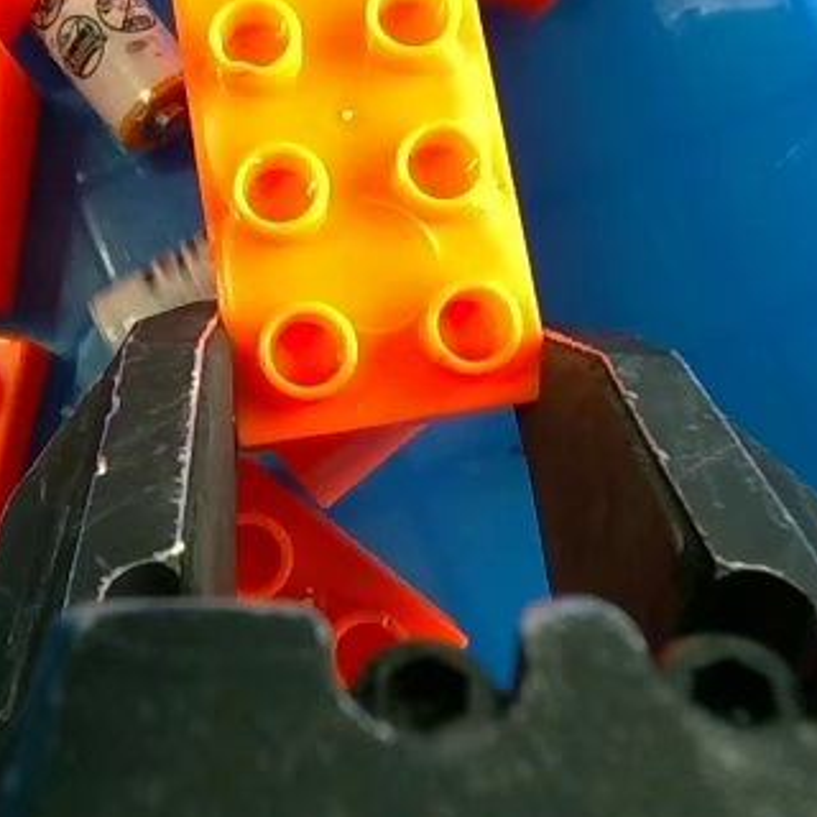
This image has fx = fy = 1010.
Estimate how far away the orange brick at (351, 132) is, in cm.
10.0
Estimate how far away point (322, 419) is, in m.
0.10
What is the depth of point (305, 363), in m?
0.09
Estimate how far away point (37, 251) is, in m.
0.13
